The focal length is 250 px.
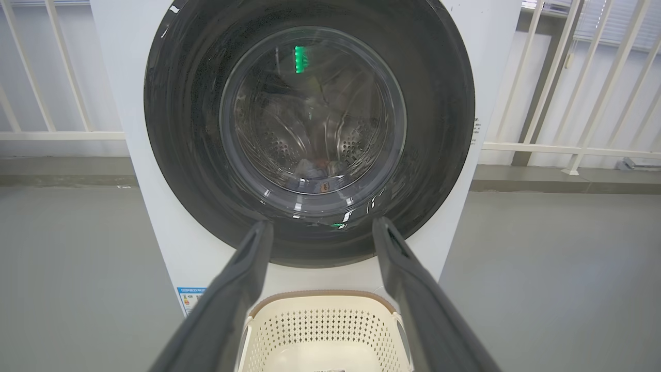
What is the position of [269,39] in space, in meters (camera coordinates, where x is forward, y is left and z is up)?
(0.336, 0.080, 0.191)

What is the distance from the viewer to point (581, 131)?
3.902 feet

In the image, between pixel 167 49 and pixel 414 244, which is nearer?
pixel 167 49

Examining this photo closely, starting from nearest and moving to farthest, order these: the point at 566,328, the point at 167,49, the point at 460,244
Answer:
the point at 167,49 < the point at 566,328 < the point at 460,244

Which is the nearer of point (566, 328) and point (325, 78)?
point (325, 78)

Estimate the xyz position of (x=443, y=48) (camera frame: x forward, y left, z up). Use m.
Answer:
(0.314, -0.146, 0.167)

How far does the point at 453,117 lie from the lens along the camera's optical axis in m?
0.351

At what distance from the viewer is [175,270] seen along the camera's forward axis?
49.3 cm

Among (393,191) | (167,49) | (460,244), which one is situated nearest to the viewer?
(167,49)

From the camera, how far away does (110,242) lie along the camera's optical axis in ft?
2.594

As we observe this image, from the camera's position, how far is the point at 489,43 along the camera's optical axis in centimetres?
34.8

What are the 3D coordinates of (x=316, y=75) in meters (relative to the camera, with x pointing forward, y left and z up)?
(0.382, 0.019, 0.161)

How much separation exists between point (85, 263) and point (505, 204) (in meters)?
1.603

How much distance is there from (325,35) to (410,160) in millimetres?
221

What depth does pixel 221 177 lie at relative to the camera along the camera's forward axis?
15.94 inches

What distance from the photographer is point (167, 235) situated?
454 millimetres

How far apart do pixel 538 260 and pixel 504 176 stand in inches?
23.96

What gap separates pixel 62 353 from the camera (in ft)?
1.612

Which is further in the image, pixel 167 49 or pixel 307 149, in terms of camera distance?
pixel 307 149

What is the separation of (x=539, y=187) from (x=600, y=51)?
66.5 cm

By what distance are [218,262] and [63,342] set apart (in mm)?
421

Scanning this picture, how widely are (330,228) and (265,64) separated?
280 mm

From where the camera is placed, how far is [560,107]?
3.811 feet
